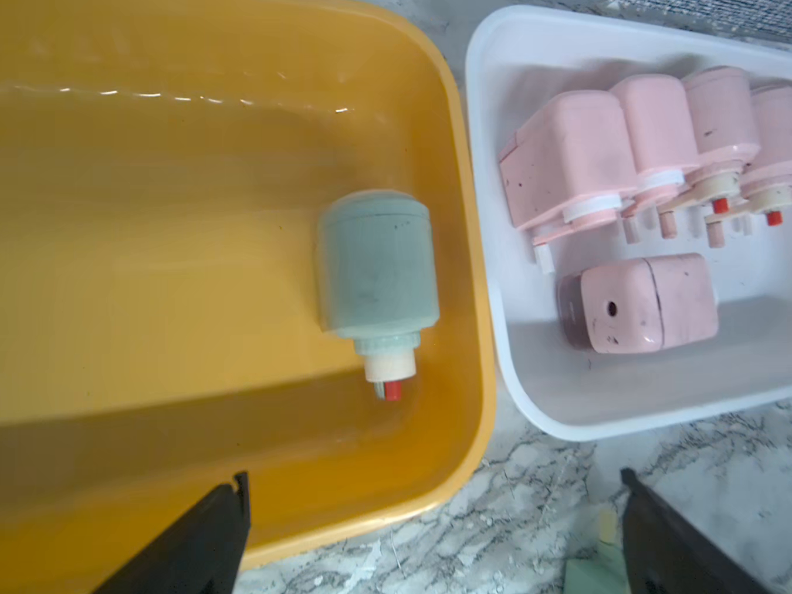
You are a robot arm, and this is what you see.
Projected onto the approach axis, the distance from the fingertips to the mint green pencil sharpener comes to 97 millimetres.
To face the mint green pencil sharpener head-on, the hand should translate 22 millimetres to the left and 13 millimetres up.
